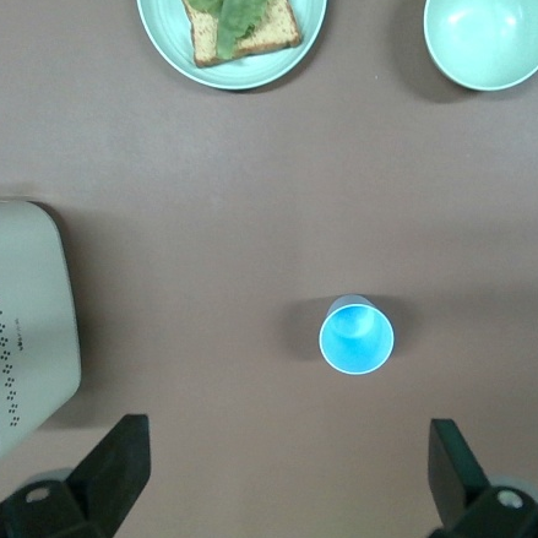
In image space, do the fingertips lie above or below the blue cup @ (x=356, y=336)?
below
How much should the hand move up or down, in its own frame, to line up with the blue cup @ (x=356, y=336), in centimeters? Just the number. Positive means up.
-6.1
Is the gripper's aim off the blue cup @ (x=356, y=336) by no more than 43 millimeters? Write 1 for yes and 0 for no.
0
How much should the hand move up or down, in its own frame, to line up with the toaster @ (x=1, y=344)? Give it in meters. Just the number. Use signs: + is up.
-0.034
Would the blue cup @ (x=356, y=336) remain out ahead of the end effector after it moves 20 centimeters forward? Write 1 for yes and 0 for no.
1
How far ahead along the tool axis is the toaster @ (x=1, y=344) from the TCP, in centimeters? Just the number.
26.4
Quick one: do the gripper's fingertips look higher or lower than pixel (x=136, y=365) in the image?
lower
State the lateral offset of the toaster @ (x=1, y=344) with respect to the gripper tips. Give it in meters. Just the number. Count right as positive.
-0.281
